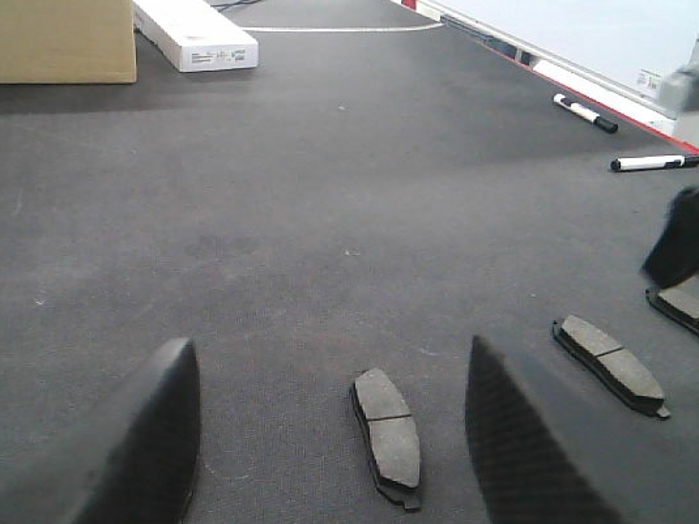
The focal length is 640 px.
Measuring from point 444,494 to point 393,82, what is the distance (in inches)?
33.97

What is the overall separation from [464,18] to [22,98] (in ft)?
3.42

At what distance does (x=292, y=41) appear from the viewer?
1.32m

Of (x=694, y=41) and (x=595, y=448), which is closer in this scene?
(x=595, y=448)

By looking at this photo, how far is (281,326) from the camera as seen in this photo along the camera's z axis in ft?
1.78

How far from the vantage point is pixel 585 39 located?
1206 millimetres

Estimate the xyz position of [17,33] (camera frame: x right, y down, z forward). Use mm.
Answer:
(-480, -331, 909)

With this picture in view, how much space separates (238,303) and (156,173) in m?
0.27

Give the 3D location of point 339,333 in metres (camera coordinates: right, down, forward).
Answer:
(-0.009, 0.060, 0.543)

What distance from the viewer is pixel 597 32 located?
117.9cm

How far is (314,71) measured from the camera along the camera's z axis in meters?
1.17

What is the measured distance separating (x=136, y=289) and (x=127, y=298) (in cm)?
1.4

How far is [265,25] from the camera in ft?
4.66

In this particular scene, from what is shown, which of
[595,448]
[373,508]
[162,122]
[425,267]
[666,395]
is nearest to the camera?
[595,448]

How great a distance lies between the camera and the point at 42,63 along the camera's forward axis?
0.94 metres

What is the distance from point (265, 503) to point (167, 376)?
1.058 ft

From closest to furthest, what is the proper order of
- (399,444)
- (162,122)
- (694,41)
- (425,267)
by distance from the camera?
(399,444)
(425,267)
(162,122)
(694,41)

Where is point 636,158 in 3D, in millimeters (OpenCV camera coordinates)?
(401, -145, 909)

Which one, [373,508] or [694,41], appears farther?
[694,41]

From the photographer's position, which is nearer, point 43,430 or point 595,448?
point 595,448

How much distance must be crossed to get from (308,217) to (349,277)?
0.12 metres

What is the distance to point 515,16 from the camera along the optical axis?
138.1 centimetres

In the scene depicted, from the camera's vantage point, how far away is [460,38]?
1469 millimetres
